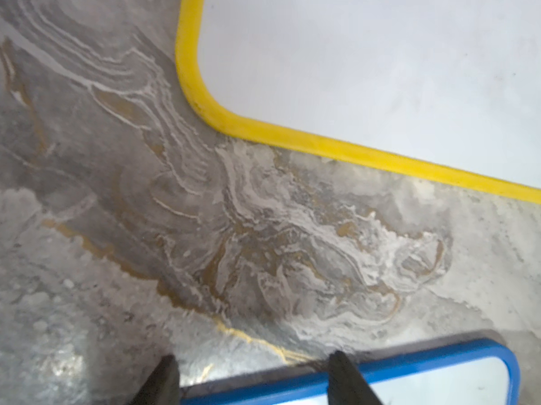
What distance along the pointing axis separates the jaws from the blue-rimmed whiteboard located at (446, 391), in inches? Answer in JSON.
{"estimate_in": 0.7}
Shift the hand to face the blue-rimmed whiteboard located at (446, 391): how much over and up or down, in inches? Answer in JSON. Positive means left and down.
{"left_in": -3.3, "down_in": 1.7}
